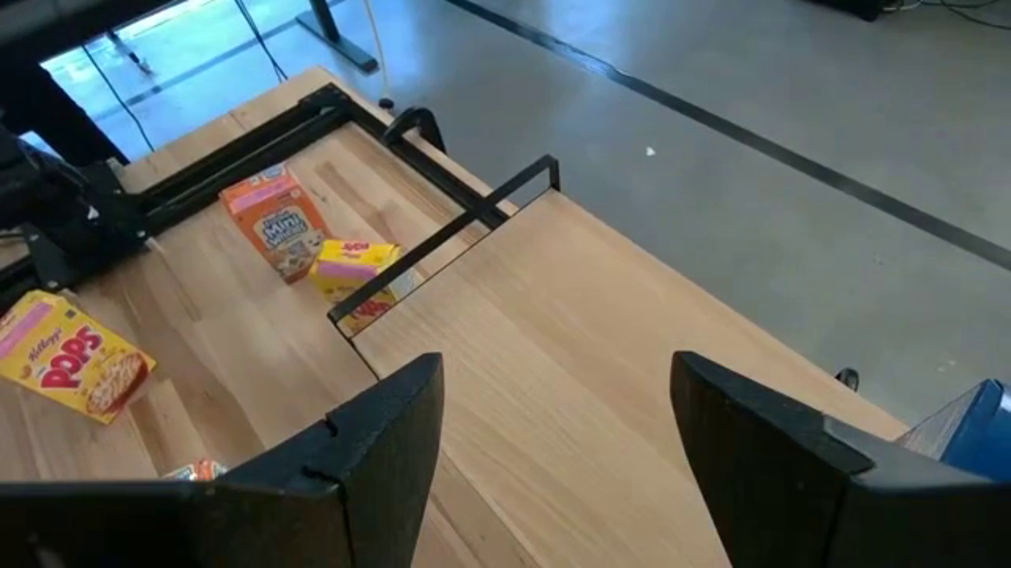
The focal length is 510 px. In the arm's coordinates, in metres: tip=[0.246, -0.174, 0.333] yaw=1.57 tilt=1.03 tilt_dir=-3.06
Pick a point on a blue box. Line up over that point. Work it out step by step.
Blue box: pixel (967, 429)
Going straight down, the gripper lands at: (584, 555)
Error right in the image ~ 0.126 m
Error up in the image ~ 0.012 m
Image right, in the arm's axes = (cos(yaw), sin(yaw)) = (cos(1.57), sin(1.57)) = (0.001, 1.000)
Image up, in the arm's axes = (-sin(yaw), cos(yaw)) = (-1.000, 0.001)
Move = error right * image right + error up * image up = 0.126 * (0.001, 1.000) + 0.012 * (-1.000, 0.001) = (-0.012, 0.126) m
New position = tip + move = (0.246, -0.174) + (-0.012, 0.126) = (0.234, -0.048) m
Distance to move = sqrt((-0.012)**2 + 0.126**2) = 0.127 m
Lined up before the move (within 0.02 m)? 0.127 >= 0.02, so no
